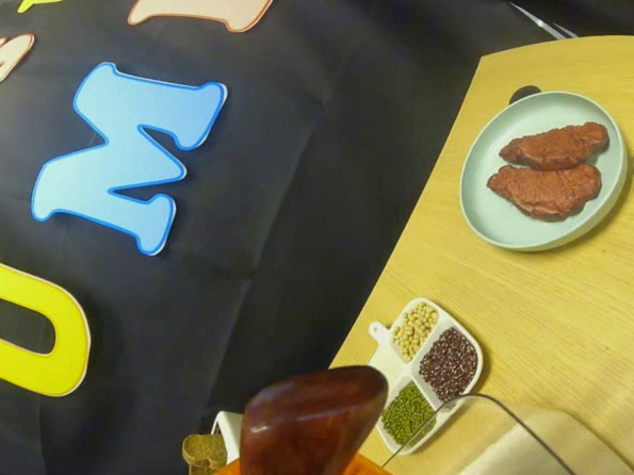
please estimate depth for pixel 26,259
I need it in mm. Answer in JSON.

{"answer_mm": 479}

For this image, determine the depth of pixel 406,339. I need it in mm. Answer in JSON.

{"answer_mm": 377}

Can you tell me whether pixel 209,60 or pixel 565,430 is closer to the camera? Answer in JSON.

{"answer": "pixel 565,430"}

